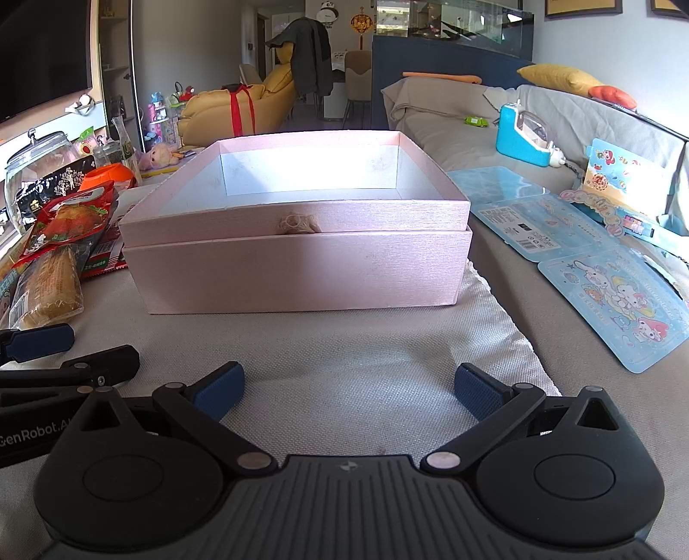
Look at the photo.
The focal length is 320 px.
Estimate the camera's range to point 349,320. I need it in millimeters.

180 millimeters

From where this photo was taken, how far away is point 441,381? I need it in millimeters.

146 millimeters

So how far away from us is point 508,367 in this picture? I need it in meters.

0.147 meters

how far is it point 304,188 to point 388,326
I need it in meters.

0.204 meters

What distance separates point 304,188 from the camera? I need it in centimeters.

32.1 centimeters

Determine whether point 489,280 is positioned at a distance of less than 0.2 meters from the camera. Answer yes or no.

No

